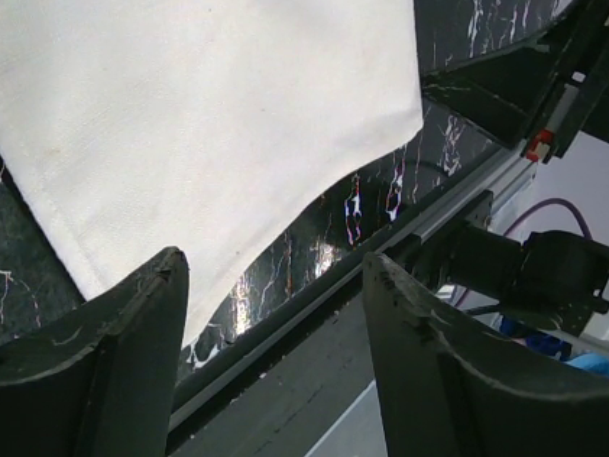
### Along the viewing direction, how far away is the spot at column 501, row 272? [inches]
21.5 inches

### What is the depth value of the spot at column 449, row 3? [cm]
42.6 centimeters

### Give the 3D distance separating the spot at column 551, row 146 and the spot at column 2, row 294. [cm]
28.6 centimeters

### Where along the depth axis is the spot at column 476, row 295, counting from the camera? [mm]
637 millimeters

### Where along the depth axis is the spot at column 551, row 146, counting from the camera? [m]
0.321 meters

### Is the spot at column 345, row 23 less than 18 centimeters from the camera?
no

